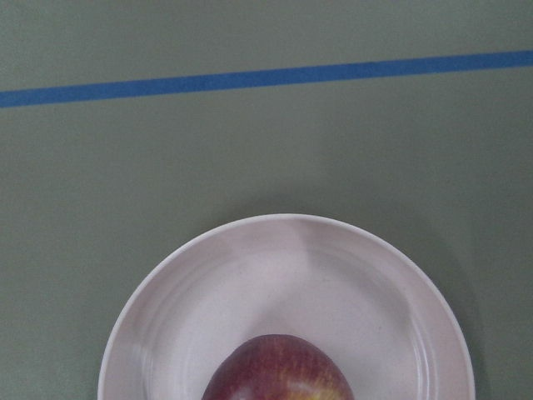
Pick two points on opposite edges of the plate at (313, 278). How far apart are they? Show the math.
Actual span ~ 17.7 cm
Opposite edges: (124, 307), (449, 307)
Span in pixels = 449 - 124 = 325 px
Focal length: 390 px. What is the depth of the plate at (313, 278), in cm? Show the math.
Depth = focal length * actual span / span in pixels = 390 * 17.7 / 325 = 21.2 cm
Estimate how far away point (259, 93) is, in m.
0.236
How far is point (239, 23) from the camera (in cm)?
23.7
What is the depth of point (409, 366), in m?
0.226
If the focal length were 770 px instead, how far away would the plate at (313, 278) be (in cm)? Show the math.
Depth = focal length * actual span / span in pixels = 770 * 17.7 / 325 = 41.9 cm
